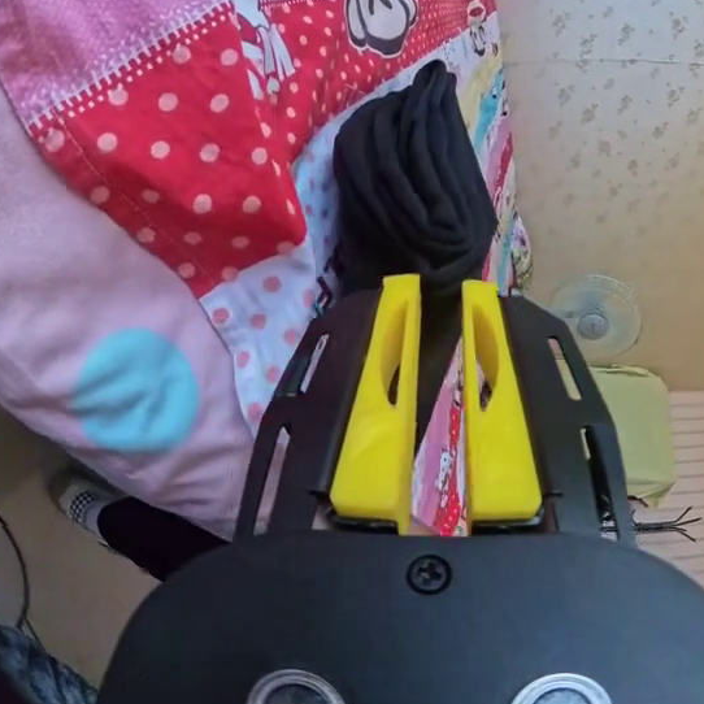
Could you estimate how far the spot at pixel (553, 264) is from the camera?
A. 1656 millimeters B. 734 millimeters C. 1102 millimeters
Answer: A.
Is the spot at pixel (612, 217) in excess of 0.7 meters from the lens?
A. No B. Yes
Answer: B.
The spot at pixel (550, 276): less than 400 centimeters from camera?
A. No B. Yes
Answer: B.
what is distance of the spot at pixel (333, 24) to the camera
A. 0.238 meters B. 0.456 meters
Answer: A.
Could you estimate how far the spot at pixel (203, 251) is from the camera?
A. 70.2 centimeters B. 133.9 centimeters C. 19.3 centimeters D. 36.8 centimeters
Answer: C.
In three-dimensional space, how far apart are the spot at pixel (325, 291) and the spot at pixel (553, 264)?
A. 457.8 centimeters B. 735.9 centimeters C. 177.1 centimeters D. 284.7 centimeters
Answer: C.
